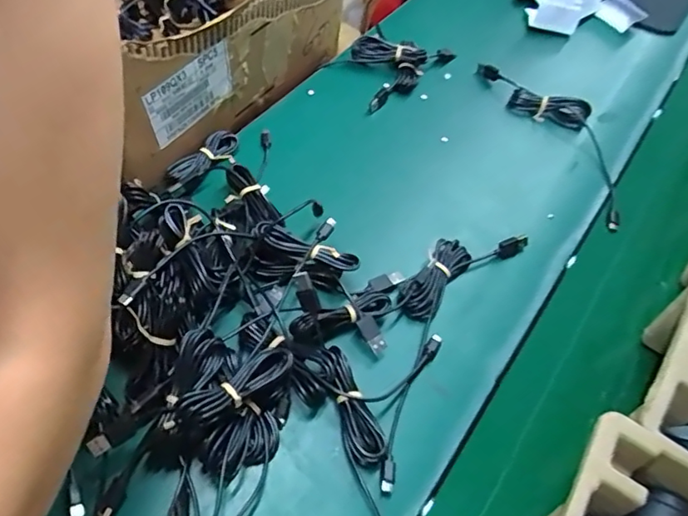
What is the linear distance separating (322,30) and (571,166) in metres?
0.32

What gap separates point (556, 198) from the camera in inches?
23.54

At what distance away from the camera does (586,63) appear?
81.6cm

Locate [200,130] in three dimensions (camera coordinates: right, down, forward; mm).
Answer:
(-147, -131, 555)

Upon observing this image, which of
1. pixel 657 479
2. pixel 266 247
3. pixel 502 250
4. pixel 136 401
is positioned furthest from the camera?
pixel 502 250

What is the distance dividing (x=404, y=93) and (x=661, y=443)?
1.492ft

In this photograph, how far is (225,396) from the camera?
371 millimetres

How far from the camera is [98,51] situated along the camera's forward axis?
0.18 metres

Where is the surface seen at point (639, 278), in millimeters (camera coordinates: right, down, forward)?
(287, 20, 573)

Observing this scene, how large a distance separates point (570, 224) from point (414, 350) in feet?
0.75

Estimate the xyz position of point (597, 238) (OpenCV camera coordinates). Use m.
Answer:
(0.261, -0.020, 0.602)

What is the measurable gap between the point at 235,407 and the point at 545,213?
373mm

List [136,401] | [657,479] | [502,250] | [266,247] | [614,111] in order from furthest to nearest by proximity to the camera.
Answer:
[614,111] → [502,250] → [266,247] → [136,401] → [657,479]

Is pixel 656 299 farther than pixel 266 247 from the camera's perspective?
Yes

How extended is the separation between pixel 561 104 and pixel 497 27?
26.8 centimetres

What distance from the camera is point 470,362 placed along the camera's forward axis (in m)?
0.47

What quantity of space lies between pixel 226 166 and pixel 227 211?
0.05 metres

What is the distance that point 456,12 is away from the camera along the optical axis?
0.95m

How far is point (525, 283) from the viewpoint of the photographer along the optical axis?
0.53 meters

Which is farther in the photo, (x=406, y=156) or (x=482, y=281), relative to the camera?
(x=406, y=156)

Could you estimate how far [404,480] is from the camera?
16.20 inches

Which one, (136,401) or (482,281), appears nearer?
(136,401)

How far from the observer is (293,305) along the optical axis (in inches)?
17.48
